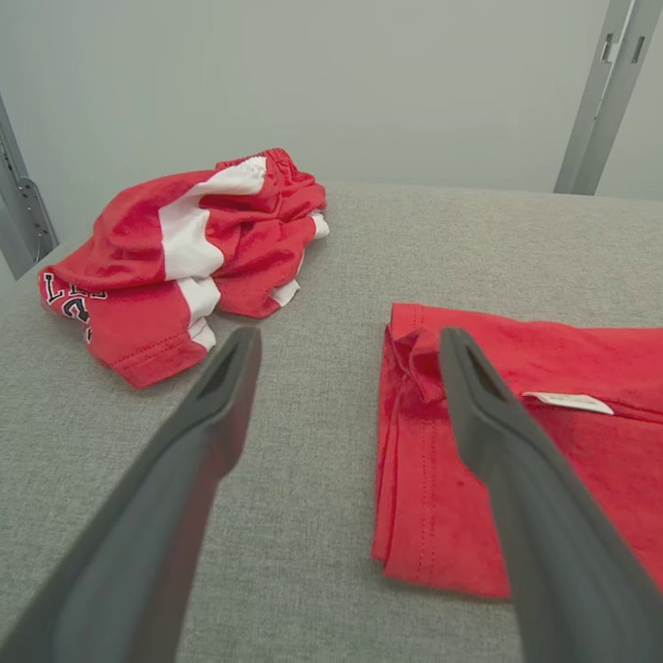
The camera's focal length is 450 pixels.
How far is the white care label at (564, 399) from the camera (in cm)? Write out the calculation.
Physical size ≈ 3.9 cm
Opposite edges: (524, 392), (610, 407)
Apparent size = √((610 - 524)² + (407 - 392)²) = 87 px
Distance = focal length · physical size / apparent size = 450 · 3.9 / 87 = 20.2 cm
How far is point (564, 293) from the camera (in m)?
0.309
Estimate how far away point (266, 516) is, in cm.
19.6
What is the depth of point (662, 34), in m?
0.629
